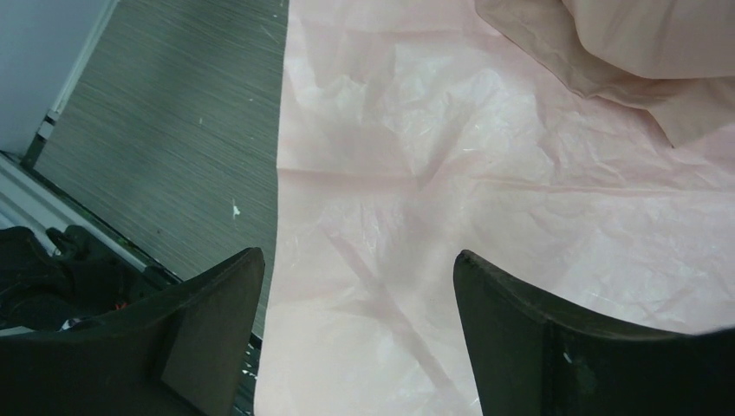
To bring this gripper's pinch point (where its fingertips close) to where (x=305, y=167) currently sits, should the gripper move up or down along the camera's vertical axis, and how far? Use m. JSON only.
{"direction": "up", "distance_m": 0.062}

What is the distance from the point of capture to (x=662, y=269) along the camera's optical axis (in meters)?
0.293

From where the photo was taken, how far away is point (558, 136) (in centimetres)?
32.4

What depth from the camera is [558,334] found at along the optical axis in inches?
2.76

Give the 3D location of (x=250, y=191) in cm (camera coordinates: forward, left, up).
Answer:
(41.1, 12.4, 2.3)

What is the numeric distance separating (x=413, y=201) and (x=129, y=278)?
34.0 centimetres

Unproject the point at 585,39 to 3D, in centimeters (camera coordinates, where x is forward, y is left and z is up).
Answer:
(28.2, -16.9, 13.2)

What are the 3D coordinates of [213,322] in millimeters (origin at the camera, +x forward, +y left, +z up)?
(102, 41, -30)

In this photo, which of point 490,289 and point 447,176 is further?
point 447,176

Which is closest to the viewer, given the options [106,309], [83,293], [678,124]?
[678,124]

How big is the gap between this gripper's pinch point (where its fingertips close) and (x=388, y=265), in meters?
0.210

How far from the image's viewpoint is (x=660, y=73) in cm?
24.2

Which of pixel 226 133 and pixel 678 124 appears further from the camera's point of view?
pixel 226 133

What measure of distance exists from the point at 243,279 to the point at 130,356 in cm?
6.1

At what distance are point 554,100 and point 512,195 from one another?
0.091m

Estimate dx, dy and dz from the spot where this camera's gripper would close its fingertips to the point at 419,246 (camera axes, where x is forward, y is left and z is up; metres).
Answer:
(0.199, -0.056, -0.013)

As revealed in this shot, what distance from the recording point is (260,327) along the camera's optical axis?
1.272 ft

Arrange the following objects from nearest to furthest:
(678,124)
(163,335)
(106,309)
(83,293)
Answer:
(163,335)
(678,124)
(83,293)
(106,309)

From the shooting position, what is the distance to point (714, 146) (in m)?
0.292

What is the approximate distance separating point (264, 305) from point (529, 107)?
12.54 inches

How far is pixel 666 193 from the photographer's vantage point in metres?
0.297

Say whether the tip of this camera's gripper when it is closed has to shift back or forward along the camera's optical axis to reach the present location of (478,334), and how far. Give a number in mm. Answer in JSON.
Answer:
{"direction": "back", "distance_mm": 31}

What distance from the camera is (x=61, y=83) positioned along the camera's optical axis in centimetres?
52.3

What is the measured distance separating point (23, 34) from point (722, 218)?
2.641 ft

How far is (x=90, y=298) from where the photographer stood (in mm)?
387

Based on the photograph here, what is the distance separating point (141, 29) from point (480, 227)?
49.3 cm
